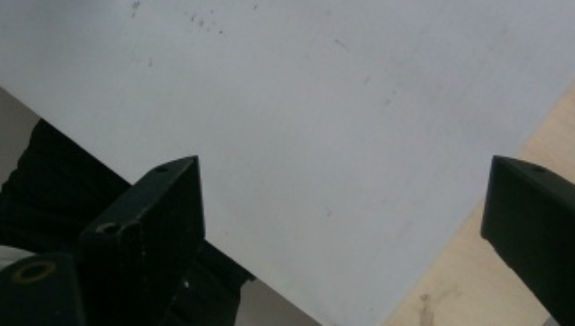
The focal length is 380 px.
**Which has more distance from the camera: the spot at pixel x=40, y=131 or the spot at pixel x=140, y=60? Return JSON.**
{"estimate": "spot at pixel x=40, y=131"}

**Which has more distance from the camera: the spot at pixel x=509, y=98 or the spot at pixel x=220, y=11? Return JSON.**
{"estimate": "spot at pixel x=220, y=11"}

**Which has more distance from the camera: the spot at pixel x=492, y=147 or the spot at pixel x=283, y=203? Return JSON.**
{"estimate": "spot at pixel x=283, y=203"}

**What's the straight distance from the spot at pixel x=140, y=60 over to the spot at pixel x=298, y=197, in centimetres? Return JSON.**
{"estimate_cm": 21.5}

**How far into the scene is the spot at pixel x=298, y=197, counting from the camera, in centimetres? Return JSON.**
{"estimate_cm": 36.8}

